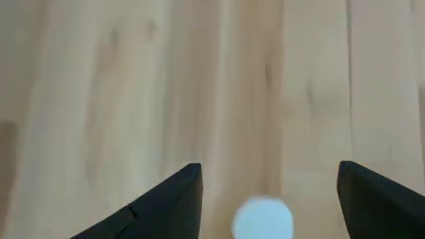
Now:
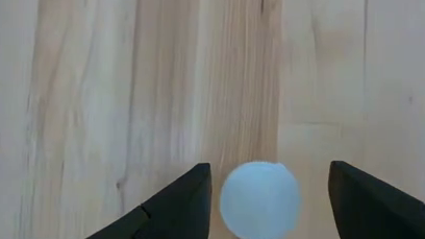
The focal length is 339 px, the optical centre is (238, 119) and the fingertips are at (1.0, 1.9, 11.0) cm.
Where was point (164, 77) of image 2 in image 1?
[189, 134]
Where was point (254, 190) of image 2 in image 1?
[260, 218]
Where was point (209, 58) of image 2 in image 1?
[226, 118]
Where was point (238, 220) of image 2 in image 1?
out of view
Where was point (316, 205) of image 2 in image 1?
[315, 233]
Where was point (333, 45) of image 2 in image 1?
[325, 105]
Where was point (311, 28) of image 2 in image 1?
[307, 91]
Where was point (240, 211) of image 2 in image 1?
[249, 235]
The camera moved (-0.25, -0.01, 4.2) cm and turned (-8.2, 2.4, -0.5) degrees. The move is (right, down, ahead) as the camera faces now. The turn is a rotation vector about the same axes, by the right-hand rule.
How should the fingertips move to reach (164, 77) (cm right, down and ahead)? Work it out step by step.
Same point in image 1: (189, 134)
Lens distortion: small
Corrected for the turn = (189, 134) rotated by (8.2, -2.4, 0.5) degrees = (174, 85)
Disparity in x = 174 − 164 = 10 px
Pixels from centre = 174 − 238 = -64 px
Depth = (focal length × move right − pixels from centre × move ahead) / disparity = (339 × (-0.25) − (-64) × 4.2) / 10 = (-84.75 − (-268.8)) / 10 = 184.05 / 10 = 18.4 cm
Right of the camera = (x − centre x) × depth / focal length = (164 − 238) × 18.4 / 339 = -4.0 cm
Down from the camera = (y − centre y) × depth / focal length = (77 − 119) × 18.4 / 339 = -2.3 cm
Offset = (right, down, depth) − fingertips = (-4.0, -2.3, 18.4) − (1.0, 1.9, 11.0) = (-5.0, -4.2, 7.4) cm
Would closing now pinch that exact spot? no
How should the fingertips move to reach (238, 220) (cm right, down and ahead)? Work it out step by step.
Same point in image 1: out of view, so can't triangulate
Depth ≈ 10.7 cm
Right of the camera = (x − centre x) × depth / focal length = (238 − 238) × 10.7 / 339 = 0.0 cm
Down from the camera = (y − centre y) × depth / focal length = (220 − 119) × 10.7 / 339 = 3.2 cm
Offset = (right, down, depth) − fingertips = (0.0, 3.2, 10.7) − (1.0, 1.9, 11.0) = (-1.0, 1.3, -0.3) cm
Would closing now pinch that exact spot? maybe
